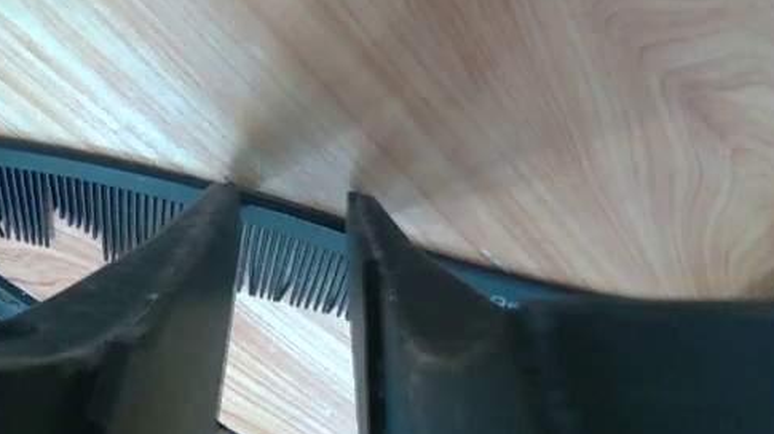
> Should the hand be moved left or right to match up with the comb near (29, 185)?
Left.
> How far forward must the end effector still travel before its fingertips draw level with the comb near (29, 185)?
9 millimetres.
